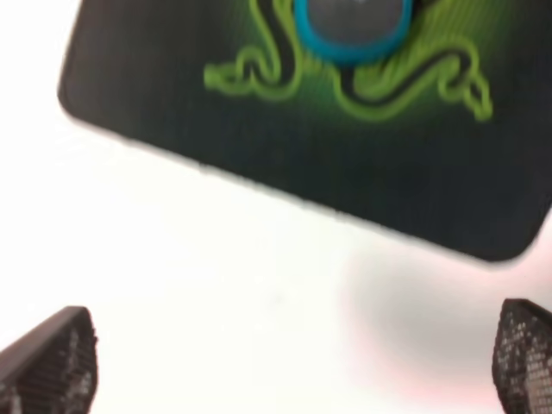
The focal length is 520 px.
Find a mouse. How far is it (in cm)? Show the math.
Position in the image: (348, 32)
Endpoints: (297, 32), (408, 32)
Span in the image = 408 - 297 = 111 px
Real span ~ 5.3 cm
Distance from the camera = focal length * real span / span in the image = 520 * 5.3 / 111 = 24.8 cm
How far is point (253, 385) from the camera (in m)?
0.336
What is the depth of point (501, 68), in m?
0.273
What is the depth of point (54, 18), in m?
0.278
